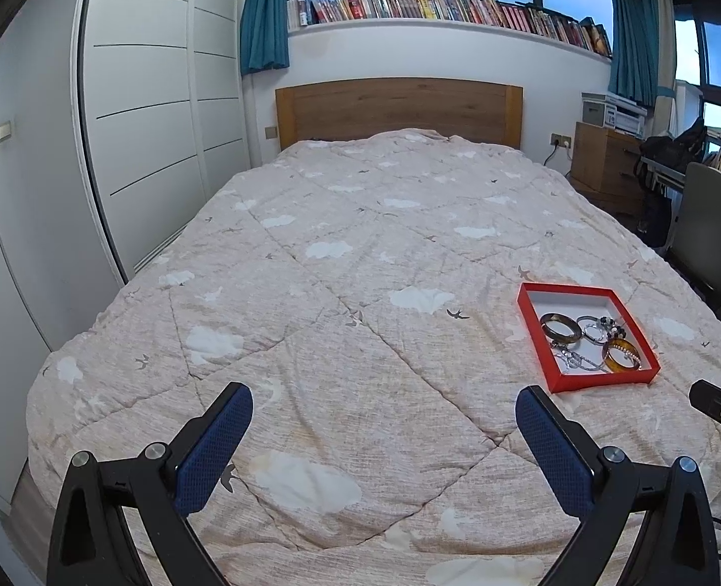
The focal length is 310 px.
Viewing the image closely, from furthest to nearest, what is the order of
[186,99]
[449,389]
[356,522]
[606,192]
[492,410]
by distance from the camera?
[606,192], [186,99], [449,389], [492,410], [356,522]

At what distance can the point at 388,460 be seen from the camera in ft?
1.003

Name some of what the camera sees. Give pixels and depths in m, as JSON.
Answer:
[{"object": "beige quilt", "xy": [356, 356], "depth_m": 0.425}]

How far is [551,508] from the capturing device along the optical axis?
0.216 metres

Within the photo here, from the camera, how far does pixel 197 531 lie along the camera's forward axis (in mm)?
221

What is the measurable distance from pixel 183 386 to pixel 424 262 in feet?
1.595

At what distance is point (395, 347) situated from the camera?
1.413 ft

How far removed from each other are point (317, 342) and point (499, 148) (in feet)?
4.892

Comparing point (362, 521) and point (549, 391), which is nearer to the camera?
point (362, 521)

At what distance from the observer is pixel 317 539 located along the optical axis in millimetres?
229

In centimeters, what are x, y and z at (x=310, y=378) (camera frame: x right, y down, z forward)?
(-6.7, 11.4, 40.2)

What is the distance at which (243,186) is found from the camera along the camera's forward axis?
1.170 metres

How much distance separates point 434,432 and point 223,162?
1809 mm

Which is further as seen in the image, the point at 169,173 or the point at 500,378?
the point at 169,173

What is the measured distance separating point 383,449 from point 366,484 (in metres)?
0.049

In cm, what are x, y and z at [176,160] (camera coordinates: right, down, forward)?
(-86.1, -60.6, 116.0)

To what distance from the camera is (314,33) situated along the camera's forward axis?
4.782ft

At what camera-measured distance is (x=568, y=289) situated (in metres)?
0.462
